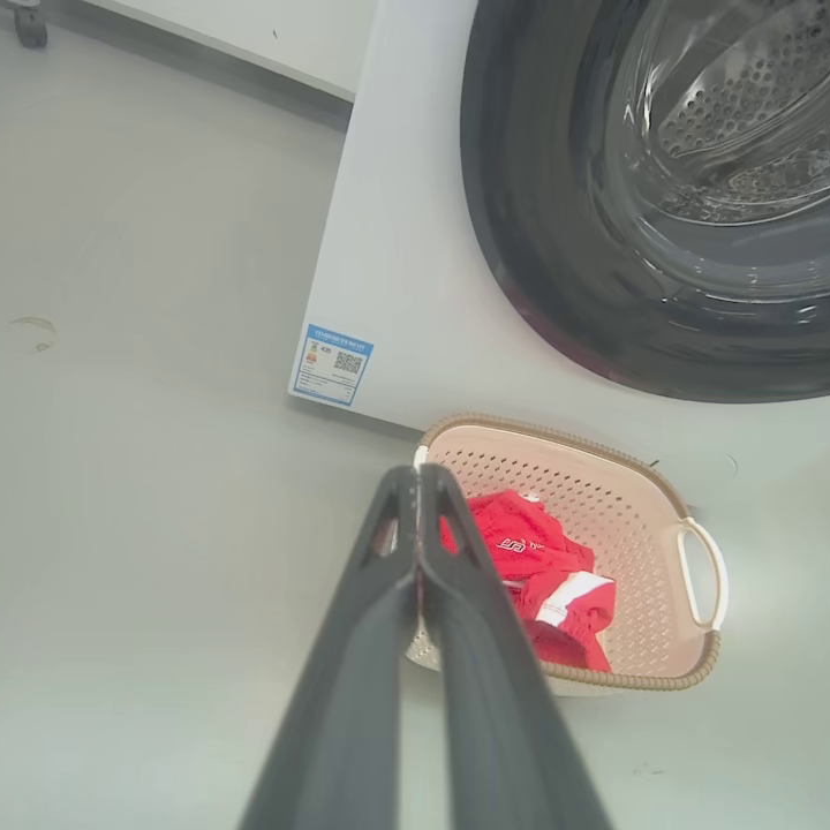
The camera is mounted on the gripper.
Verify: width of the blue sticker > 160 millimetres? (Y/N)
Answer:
N
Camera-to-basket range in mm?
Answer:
645 millimetres
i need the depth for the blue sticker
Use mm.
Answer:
602 millimetres
